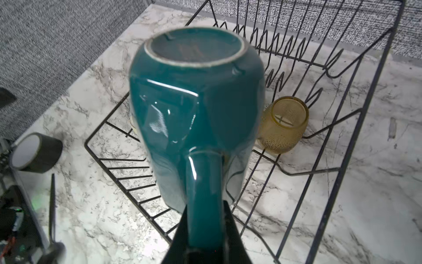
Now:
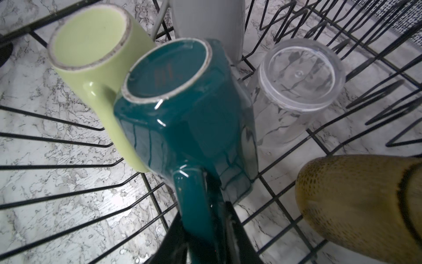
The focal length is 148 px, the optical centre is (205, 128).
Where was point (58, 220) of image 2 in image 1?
[139, 223]
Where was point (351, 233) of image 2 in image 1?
[273, 141]
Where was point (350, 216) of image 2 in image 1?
[270, 135]
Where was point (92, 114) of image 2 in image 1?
[131, 158]
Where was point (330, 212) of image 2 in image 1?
[267, 139]
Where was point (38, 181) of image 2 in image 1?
[117, 210]
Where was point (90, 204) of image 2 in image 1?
[153, 206]
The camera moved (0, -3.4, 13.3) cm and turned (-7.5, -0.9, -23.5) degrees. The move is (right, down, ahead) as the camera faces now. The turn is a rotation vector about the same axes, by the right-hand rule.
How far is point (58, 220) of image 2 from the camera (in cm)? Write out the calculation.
Same point in image 1: (139, 223)
Lens distortion: small, but non-square pixels can throw off triangulation
Depth by eye ≈ 18.2 cm
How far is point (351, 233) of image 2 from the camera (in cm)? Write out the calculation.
Same point in image 1: (273, 141)
Lens distortion: small, but non-square pixels can throw off triangulation
Depth by eye ≈ 10.0 cm
